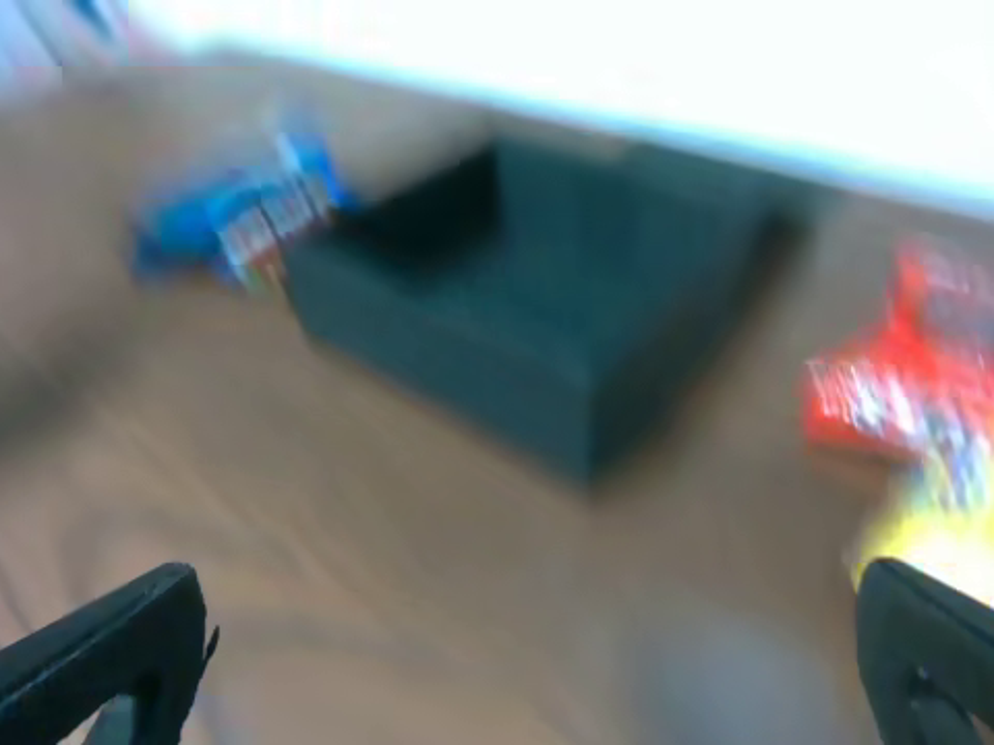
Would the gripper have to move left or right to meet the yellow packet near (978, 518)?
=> right
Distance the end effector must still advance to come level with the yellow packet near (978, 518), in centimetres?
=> ~11.8 centimeters
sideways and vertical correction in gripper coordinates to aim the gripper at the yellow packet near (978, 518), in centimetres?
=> 15.8 centimeters right / 7.2 centimeters down
